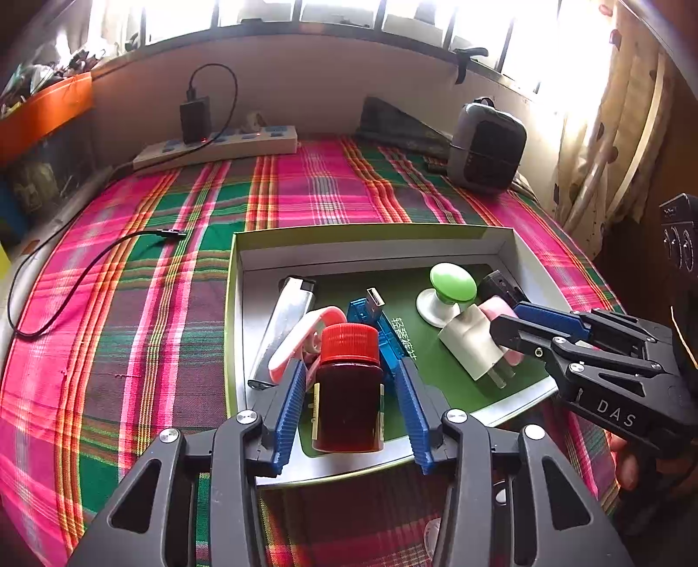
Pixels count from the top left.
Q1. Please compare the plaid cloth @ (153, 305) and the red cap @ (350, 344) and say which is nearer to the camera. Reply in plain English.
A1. Should be the red cap.

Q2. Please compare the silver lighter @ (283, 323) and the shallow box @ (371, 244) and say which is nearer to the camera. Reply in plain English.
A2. Should be the silver lighter.

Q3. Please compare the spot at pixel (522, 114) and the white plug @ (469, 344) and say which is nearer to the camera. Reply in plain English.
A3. Should be the white plug @ (469, 344).

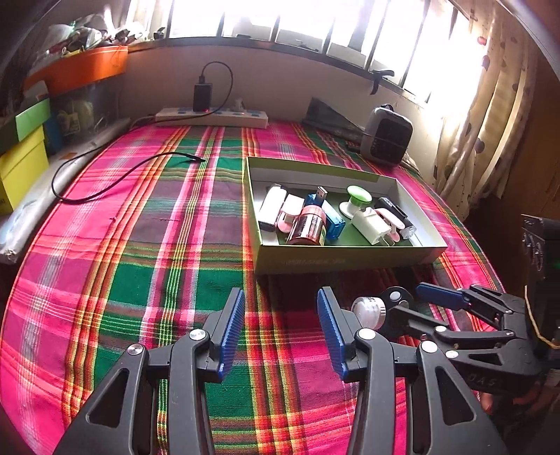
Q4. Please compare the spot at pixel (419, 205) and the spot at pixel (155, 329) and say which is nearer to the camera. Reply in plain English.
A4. Should be the spot at pixel (155, 329).

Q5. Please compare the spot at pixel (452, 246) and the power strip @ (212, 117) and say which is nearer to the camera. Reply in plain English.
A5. Should be the spot at pixel (452, 246).

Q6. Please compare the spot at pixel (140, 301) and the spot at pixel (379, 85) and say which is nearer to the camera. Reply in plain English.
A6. Should be the spot at pixel (140, 301).

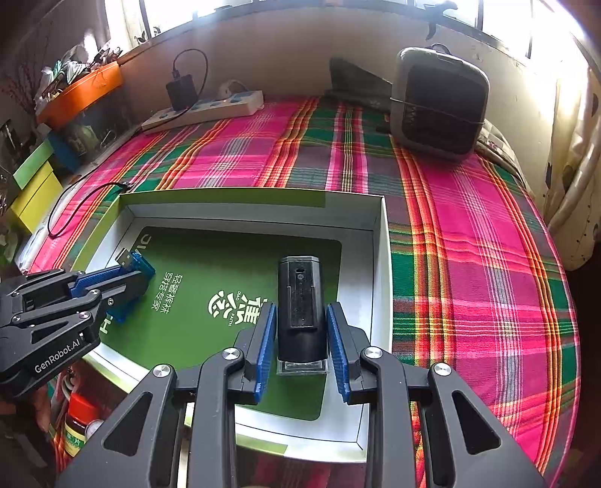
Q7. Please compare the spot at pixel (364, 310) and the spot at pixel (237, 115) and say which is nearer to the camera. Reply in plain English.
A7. Should be the spot at pixel (364, 310).

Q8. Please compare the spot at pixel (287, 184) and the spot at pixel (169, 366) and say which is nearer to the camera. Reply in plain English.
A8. Should be the spot at pixel (169, 366).

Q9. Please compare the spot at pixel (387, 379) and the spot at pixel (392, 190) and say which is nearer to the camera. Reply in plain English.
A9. Should be the spot at pixel (387, 379).

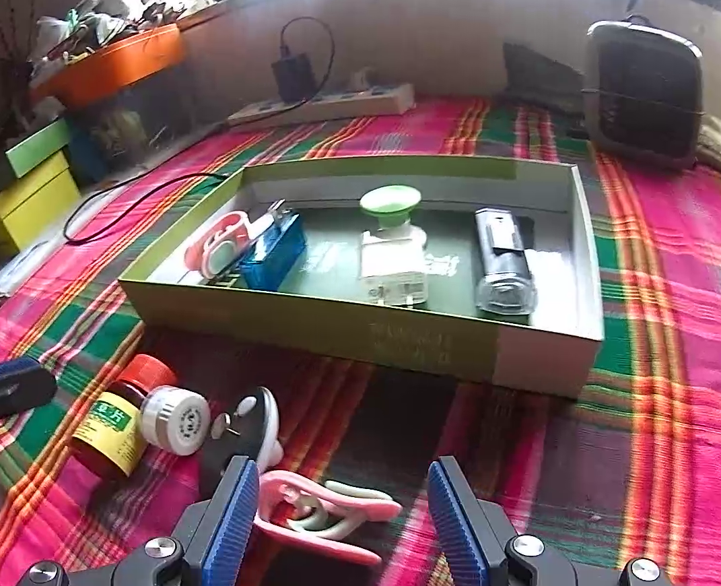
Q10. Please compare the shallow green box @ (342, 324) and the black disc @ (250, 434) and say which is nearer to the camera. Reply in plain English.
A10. Should be the black disc.

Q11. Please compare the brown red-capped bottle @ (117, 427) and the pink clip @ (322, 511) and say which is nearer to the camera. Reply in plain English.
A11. Should be the pink clip.

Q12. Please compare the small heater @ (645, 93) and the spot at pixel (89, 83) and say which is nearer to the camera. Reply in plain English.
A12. Should be the small heater @ (645, 93).

